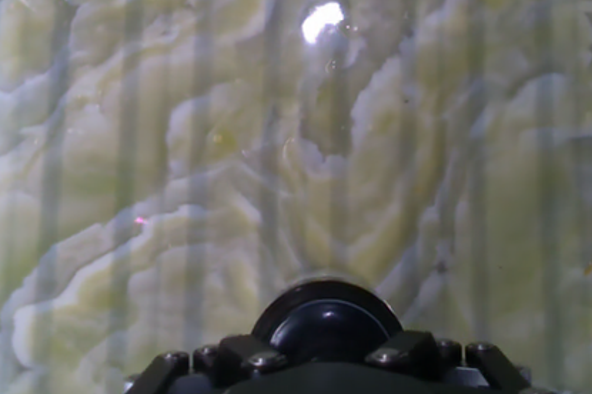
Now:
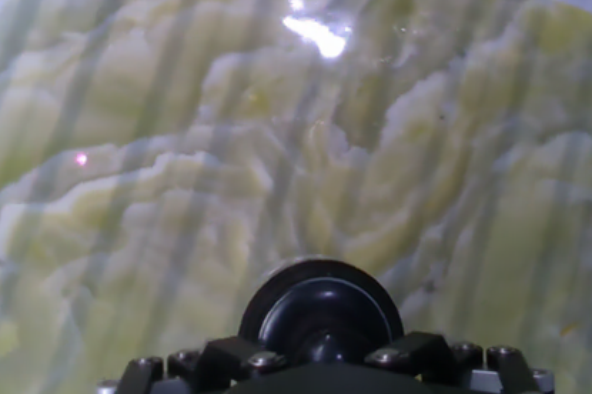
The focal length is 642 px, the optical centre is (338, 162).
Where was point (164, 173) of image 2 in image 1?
[155, 236]
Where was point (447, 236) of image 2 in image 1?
[444, 214]
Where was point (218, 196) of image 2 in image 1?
[213, 242]
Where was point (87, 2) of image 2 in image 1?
[37, 92]
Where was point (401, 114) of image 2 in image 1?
[366, 110]
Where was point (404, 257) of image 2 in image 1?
[409, 248]
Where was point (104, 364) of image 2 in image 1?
out of view
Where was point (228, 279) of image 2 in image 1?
[246, 318]
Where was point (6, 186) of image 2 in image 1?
[11, 293]
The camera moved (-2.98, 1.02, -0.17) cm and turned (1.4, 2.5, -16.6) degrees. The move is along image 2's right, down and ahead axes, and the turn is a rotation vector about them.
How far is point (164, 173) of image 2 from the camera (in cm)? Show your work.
Match in image 1: (155, 236)
Lens distortion: small
With the camera's turn undone = (155, 236) rotated by (-1.4, -2.5, 16.6) degrees = (108, 192)
Parallax in x = 108 - 164 = -56 px
Pixels from centre = 108 - 338 = -230 px
Depth = (focal length × move right - pixels from centre × move ahead) / parallax = (642 × (-2.98) - (-230) × (-0.17)) / (-56) = (-1913.16 - 39.1) / (-56) = -1952.26 / (-56) = 34.9 cm
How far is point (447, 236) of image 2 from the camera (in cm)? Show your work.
Match in image 1: (444, 214)
Lens distortion: small
With the camera's turn undone = (444, 214) rotated by (-1.4, -2.5, 16.6) degrees = (395, 253)
Parallax in x = 395 - 447 = -52 px
Pixels from centre = 395 - 338 = 57 px
Depth = (focal length × move right - pixels from centre × move ahead) / parallax = (642 × (-2.98) - 57 × (-0.17)) / (-52) = (-1913.16 - (-9.69)) / (-52) = -1903.47 / (-52) = 36.6 cm
